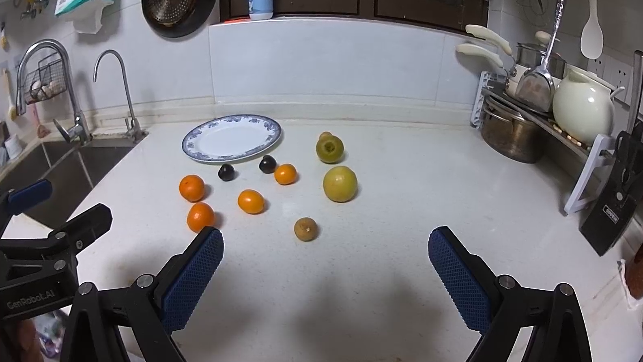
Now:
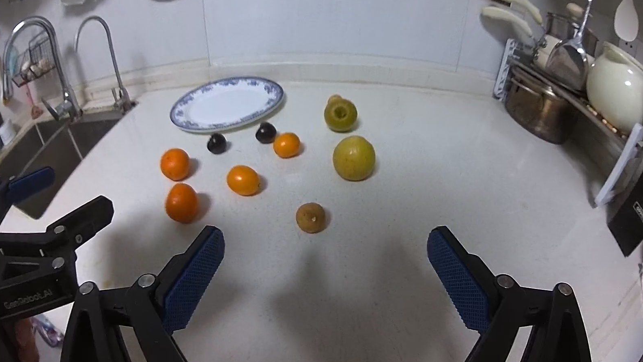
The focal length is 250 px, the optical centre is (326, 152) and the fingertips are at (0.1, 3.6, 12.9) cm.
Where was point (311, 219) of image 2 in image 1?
[306, 229]
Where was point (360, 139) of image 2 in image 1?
[345, 168]
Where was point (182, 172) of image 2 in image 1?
[198, 195]
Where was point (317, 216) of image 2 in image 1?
[310, 227]
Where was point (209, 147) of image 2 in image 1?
[220, 175]
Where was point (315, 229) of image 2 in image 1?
[308, 237]
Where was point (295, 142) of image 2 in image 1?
[292, 172]
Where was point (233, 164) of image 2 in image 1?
[242, 189]
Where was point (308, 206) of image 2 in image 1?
[303, 220]
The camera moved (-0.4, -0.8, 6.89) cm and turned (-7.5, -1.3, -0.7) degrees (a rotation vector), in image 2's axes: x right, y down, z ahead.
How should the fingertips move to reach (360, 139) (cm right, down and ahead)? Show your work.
Match in image 1: (345, 168)
Lens distortion: small
Without the rotation = (345, 168) rotated by (7.5, 1.3, 0.7) degrees = (351, 135)
Disparity in x = 351 − 360 = -9 px, too small to triangulate
Depth by eye ≈ 27.2 cm
Right of the camera = (x − centre x) × depth ÷ focal length = (360 − 326) × 27.2 ÷ 250 = 3.7 cm
Down from the camera = (y − centre y) × depth ÷ focal length = (139 − 152) × 27.2 ÷ 250 = -1.4 cm
Offset = (right, down, depth) − fingertips = (3.7, -1.4, 27.2) − (0.1, 3.6, 12.9) = (3.6, -5.0, 14.3) cm
Is that point where the fingertips would close? no
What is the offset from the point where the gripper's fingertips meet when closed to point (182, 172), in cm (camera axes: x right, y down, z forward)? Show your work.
Match in image 1: (198, 195)
Lens distortion: too large to triangulate
Depth by eye ≈ 26.5 cm
Right of the camera ≈ -17.3 cm
Down from the camera ≈ 2.4 cm
Offset = (right, down, depth) − fingertips = (-17.3, 2.4, 26.5) − (0.1, 3.6, 12.9) = (-17.4, -1.2, 13.6) cm
Is that point where the fingertips would close? no
